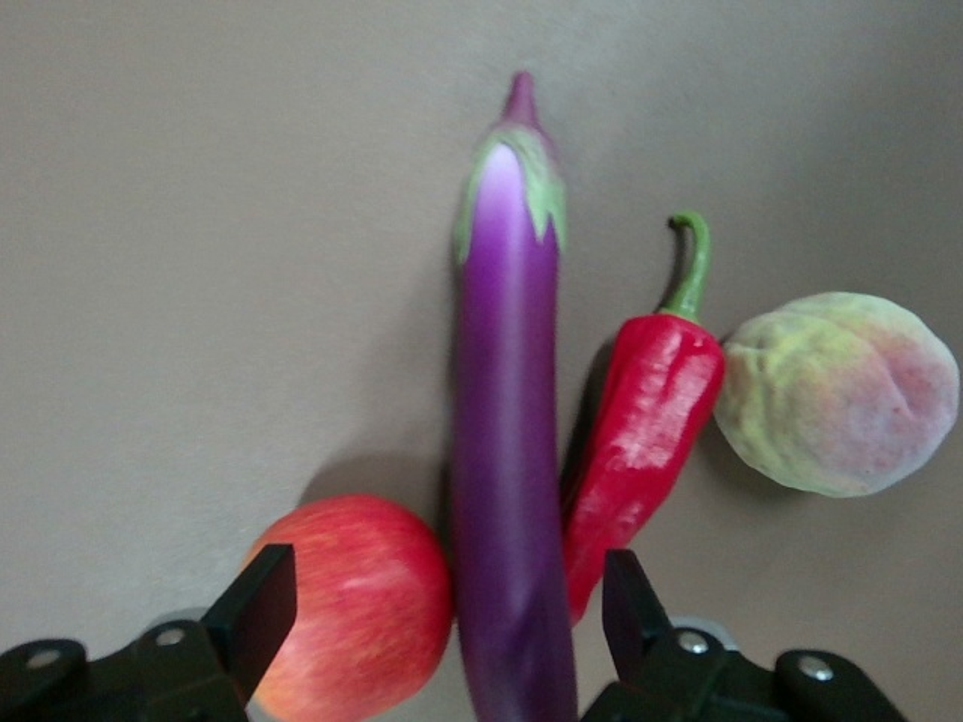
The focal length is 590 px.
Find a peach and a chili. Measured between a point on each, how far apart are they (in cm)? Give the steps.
Peach: at (834, 390), depth ~ 18.5 cm
Chili: at (646, 420), depth ~ 20.6 cm
Offset across the image ~ 5.6 cm
Depth offset = 20.6 - 18.5 = 2.1 cm
Distance = sqrt(offset across the image**2 + depth offset**2) = sqrt(5.6**2 + 2.1**2) = 6.0 cm
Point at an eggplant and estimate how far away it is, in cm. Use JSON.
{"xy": [510, 420], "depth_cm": 19.6}
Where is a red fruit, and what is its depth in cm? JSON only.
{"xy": [352, 603], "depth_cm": 18.0}
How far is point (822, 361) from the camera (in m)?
0.189
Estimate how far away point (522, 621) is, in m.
0.189
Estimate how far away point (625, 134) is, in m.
0.236
